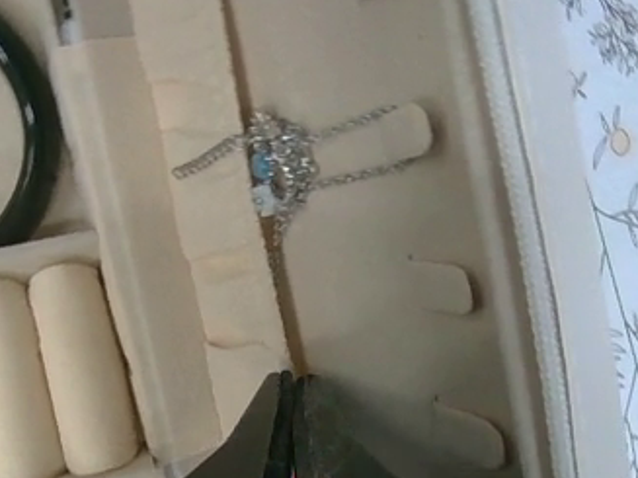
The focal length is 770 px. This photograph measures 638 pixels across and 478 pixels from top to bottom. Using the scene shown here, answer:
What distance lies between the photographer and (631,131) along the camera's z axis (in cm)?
26.1

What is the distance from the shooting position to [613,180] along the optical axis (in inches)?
10.18

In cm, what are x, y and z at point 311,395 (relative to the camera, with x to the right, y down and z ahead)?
(-0.1, 2.6, 12.8)

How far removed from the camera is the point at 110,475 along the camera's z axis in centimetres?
17.2

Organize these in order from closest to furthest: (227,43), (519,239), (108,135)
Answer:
1. (519,239)
2. (227,43)
3. (108,135)

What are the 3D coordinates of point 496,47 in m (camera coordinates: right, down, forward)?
(0.021, -0.023, 0.095)

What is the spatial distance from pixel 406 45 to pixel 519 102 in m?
0.02

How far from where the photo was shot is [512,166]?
0.10 meters

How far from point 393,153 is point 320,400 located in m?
0.04

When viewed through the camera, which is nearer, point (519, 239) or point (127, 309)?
point (519, 239)

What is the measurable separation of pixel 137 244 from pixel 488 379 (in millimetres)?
95

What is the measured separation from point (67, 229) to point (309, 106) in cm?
9.3

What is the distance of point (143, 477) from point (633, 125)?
0.638 feet

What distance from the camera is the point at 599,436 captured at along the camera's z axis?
9.7cm

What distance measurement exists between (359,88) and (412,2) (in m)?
0.02

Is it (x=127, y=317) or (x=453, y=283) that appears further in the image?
(x=127, y=317)

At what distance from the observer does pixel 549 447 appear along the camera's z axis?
9.5 cm

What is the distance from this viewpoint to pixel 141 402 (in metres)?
0.18

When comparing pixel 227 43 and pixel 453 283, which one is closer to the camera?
pixel 453 283

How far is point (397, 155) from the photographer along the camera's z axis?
11.3 centimetres

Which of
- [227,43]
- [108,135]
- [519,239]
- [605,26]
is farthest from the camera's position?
[605,26]

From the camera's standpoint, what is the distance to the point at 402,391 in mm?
125

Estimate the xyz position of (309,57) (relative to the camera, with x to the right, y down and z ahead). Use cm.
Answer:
(-0.2, -2.9, 12.6)
